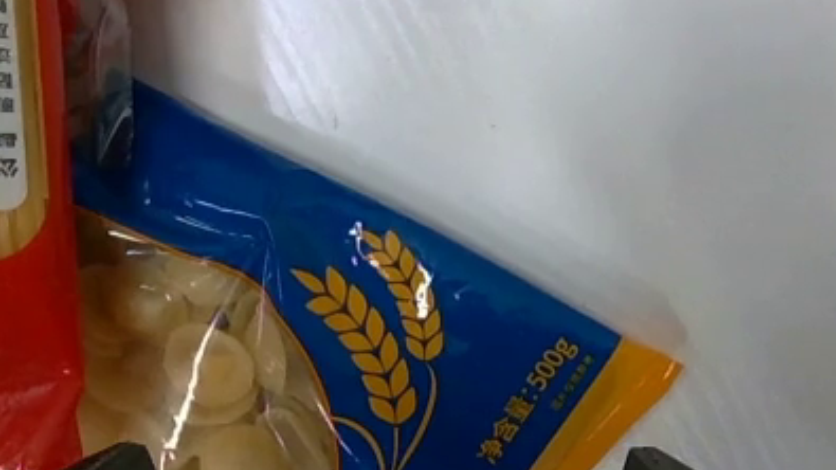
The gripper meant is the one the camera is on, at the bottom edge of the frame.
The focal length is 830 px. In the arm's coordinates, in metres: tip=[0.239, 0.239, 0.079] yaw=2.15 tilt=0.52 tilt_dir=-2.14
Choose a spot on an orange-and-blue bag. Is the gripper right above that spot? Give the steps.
Orange-and-blue bag: pixel (356, 468)
Spot straight below the gripper: (434, 373)
Error right in the image ~ -0.017 m
Error up in the image ~ -0.025 m
Image right, in the arm's axes = (cos(yaw), sin(yaw)) = (cos(2.15), sin(2.15)) = (-0.547, 0.837)
Image up, in the arm's axes = (-sin(yaw), cos(yaw)) = (-0.837, -0.547)
Move = error right * image right + error up * image up = -0.017 * (-0.547, 0.837) + (-0.025) * (-0.837, -0.547) = (0.030, -0.001) m
Target = tip + move = (0.239, 0.239) + (0.030, -0.001) = (0.269, 0.238) m
Length of the move = sqrt(0.030**2 + (-0.001)**2) = 0.030 m
Lined up (within 0.02 m)? 0.030 >= 0.02, so no
